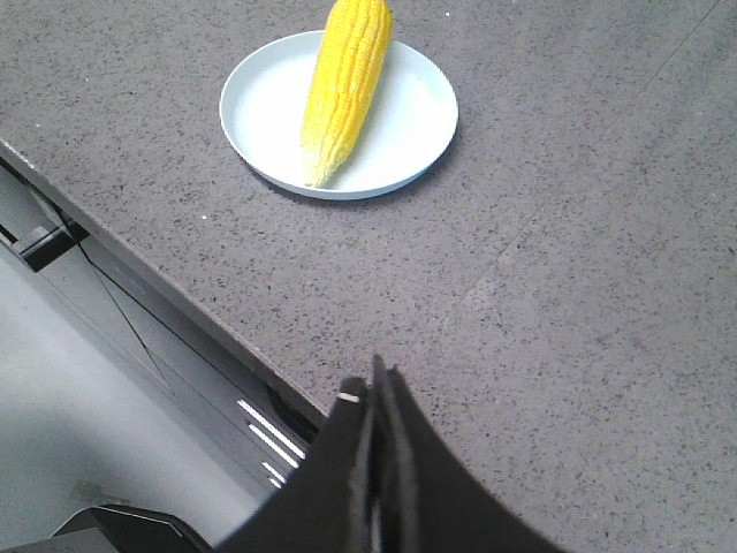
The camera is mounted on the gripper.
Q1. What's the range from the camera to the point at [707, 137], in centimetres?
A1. About 47 centimetres.

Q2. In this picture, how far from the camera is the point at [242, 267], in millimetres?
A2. Its depth is about 377 millimetres.

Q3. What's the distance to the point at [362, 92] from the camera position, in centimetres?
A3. Around 42 centimetres.

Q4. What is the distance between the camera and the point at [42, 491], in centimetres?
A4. About 107 centimetres from the camera.

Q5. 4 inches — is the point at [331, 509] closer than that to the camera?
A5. Yes

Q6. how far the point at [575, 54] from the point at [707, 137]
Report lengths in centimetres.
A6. It comes to 14 centimetres.

